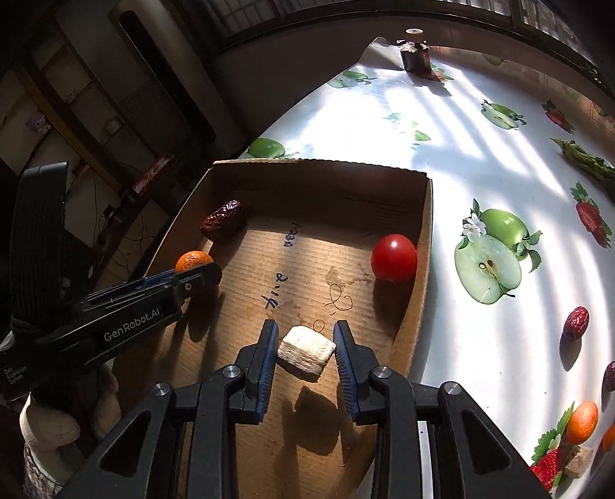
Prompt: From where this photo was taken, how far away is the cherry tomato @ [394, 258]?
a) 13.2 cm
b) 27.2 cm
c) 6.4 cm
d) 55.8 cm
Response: a

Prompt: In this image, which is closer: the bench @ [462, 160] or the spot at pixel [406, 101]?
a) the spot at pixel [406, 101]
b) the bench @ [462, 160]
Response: b

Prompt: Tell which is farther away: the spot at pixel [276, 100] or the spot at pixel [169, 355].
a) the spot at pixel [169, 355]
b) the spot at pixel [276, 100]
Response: b

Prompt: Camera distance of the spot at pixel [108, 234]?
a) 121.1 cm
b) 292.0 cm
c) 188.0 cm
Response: a

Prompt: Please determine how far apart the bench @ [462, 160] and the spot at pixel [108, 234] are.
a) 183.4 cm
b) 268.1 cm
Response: a

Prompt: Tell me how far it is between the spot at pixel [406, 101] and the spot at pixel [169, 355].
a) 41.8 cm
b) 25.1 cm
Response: a

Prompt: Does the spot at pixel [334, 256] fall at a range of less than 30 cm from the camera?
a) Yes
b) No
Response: a

